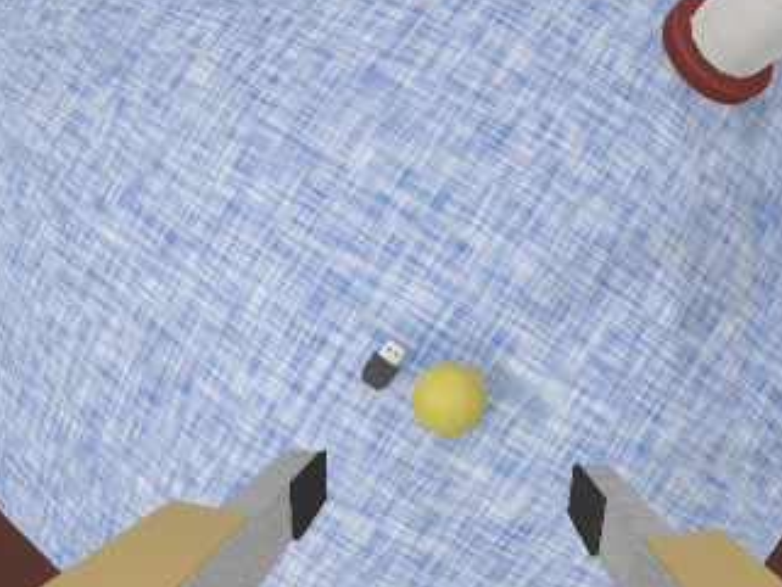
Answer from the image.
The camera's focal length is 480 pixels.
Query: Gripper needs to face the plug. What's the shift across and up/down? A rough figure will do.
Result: Left 0.04 metres; up 0.02 metres.
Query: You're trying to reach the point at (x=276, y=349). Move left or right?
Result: Left.
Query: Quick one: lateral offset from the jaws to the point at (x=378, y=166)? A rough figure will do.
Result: Left 0.05 metres.
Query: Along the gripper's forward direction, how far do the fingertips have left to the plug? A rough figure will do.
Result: 0.14 metres.
